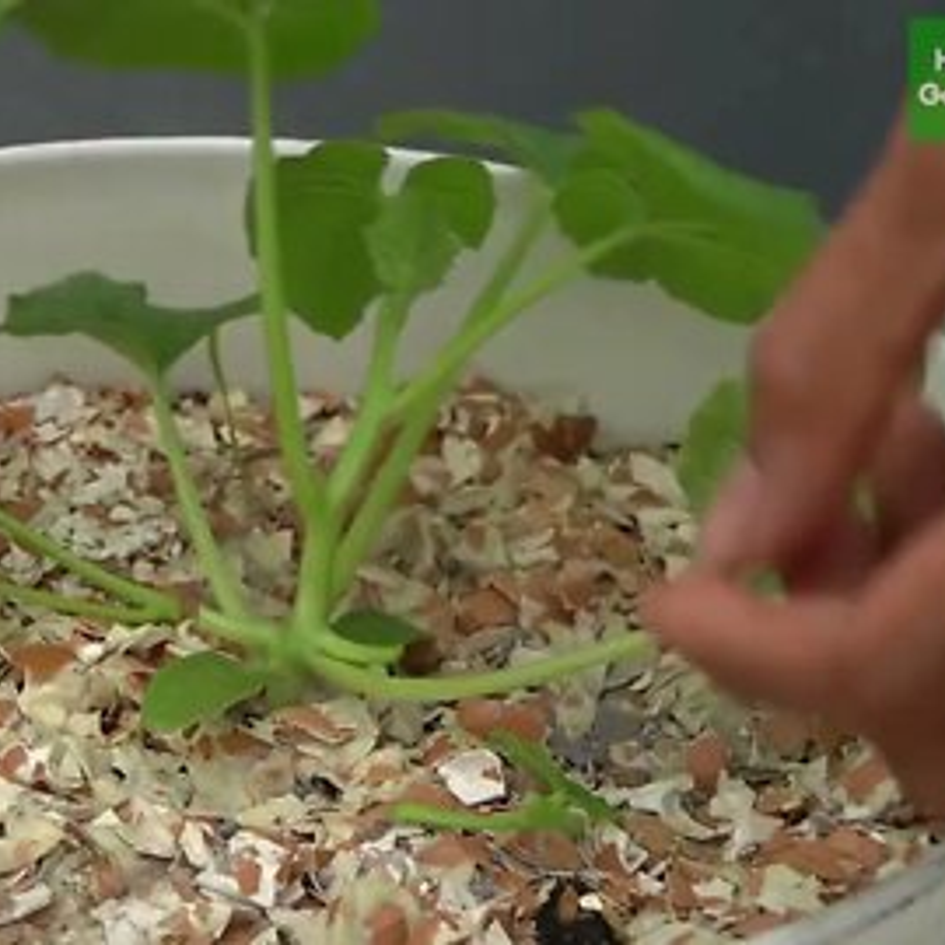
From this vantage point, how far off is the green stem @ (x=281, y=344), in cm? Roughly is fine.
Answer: It's 67 centimetres away.
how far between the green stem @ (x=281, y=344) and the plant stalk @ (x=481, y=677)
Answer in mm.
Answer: Somewhere around 73 millimetres.
